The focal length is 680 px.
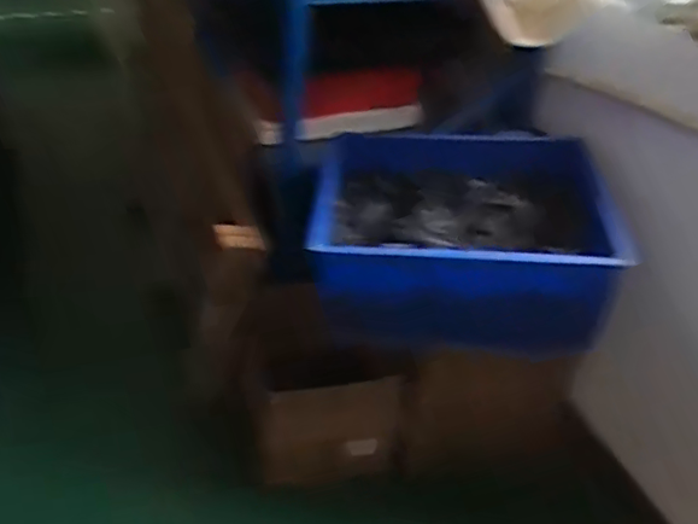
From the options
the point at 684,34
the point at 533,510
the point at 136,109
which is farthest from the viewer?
the point at 136,109

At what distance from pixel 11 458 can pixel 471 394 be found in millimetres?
1002

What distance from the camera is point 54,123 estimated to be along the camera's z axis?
5.482 ft

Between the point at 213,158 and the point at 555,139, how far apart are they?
0.85m

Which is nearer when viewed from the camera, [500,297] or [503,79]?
[500,297]

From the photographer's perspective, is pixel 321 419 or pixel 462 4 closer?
pixel 462 4

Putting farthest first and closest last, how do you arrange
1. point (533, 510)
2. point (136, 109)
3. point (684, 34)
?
1. point (136, 109)
2. point (533, 510)
3. point (684, 34)

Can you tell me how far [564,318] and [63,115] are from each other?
127.7 cm

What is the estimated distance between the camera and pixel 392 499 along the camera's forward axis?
4.915 feet

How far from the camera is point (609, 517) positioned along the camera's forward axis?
1395 mm

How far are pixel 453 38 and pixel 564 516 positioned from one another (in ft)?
3.28

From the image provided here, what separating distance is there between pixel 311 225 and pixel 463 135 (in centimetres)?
37.5

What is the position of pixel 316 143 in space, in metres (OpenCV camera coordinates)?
(-0.074, -0.268, 1.533)

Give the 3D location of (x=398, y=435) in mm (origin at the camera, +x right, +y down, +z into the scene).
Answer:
(109, 383, 1509)

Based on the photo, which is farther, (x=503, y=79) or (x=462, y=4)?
(x=503, y=79)

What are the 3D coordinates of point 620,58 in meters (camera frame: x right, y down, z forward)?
(0.480, -0.360, 1.228)

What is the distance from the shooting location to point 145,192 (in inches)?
71.33

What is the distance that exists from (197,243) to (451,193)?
84.9 centimetres

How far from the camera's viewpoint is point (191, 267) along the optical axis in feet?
6.49

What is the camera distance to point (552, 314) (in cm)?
123.1

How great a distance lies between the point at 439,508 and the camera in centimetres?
148.3

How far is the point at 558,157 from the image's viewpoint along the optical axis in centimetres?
142.4

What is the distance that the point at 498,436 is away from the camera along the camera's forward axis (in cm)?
147.7
